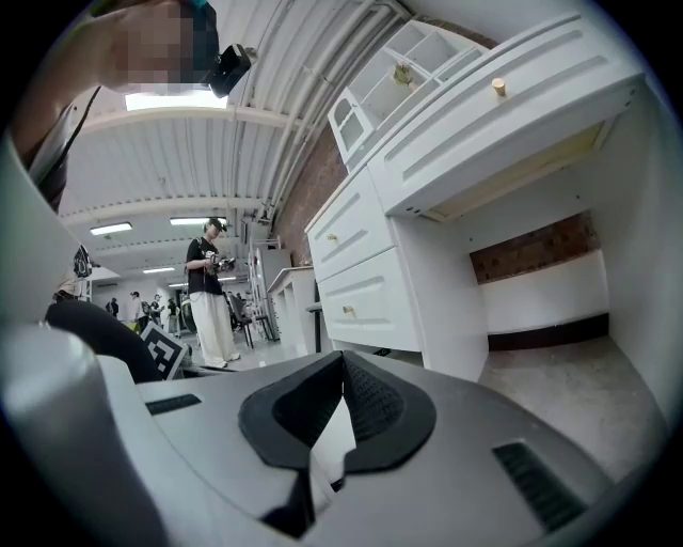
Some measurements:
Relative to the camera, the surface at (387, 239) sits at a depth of 321 mm.
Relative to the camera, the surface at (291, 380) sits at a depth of 69 mm.
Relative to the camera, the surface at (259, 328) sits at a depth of 2573 mm.
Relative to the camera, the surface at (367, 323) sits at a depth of 400 mm.
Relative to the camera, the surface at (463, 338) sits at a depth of 388 mm.
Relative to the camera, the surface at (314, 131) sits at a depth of 1691 mm.
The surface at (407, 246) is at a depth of 320 mm.
